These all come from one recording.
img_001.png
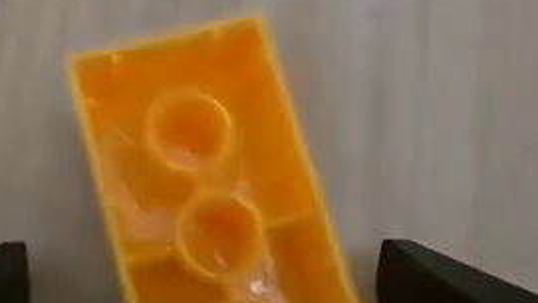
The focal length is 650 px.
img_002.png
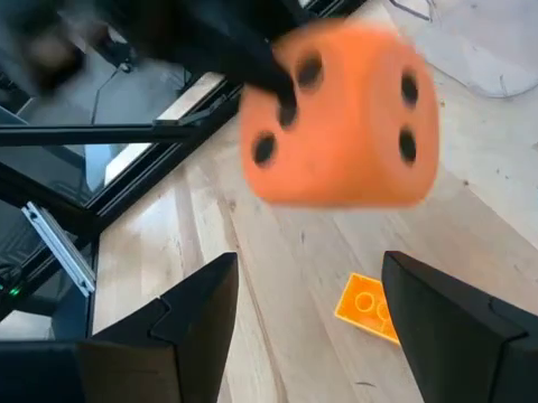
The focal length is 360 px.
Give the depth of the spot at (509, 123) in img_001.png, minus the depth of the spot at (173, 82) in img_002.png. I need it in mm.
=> -2749
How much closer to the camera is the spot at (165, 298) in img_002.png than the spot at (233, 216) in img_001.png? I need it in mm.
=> 22
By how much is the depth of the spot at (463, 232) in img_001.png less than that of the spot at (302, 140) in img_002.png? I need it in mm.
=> 48
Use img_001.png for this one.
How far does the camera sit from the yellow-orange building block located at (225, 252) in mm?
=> 95
